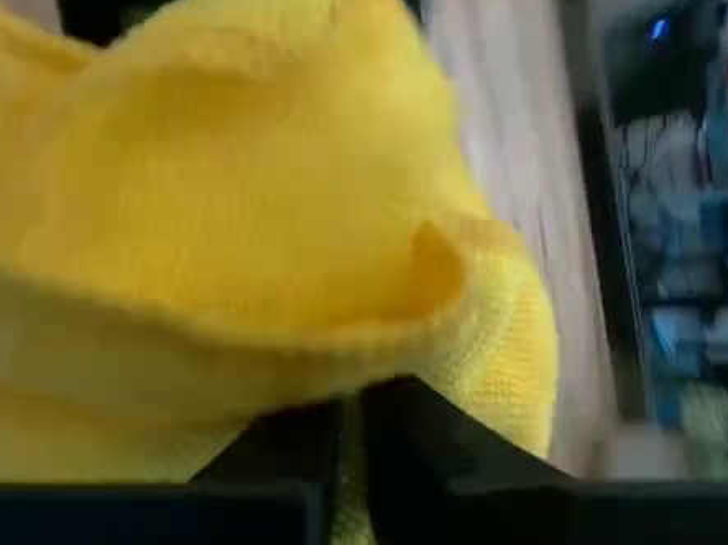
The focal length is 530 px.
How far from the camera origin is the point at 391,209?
0.359ft

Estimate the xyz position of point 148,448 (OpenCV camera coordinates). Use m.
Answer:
(-0.039, 0.032, 0.092)

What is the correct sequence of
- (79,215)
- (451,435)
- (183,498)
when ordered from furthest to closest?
(79,215)
(451,435)
(183,498)

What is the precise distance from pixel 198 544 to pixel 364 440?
0.187ft

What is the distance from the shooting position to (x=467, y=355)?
10.0cm

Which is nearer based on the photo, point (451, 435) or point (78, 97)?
point (451, 435)

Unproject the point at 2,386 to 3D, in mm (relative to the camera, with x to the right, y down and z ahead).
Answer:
(-65, 21, 89)

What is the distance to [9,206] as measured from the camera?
9.5 centimetres

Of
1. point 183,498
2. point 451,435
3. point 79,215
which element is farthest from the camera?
point 79,215

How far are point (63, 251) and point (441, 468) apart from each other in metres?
0.077

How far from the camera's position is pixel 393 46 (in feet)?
0.417

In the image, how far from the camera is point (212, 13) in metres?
0.110

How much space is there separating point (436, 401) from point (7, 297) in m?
0.073

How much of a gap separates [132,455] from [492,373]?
0.069 meters

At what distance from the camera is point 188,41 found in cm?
10.7

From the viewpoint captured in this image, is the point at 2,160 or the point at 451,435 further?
the point at 2,160

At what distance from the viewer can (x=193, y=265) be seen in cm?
9.9

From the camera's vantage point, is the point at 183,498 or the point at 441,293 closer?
the point at 183,498

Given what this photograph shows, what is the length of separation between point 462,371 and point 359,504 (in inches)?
1.17

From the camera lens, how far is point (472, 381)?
0.331 ft

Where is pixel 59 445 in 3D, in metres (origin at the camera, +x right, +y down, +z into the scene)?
(-0.055, 0.032, 0.090)

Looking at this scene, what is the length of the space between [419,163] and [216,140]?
1.70 inches

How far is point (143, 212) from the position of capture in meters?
0.100
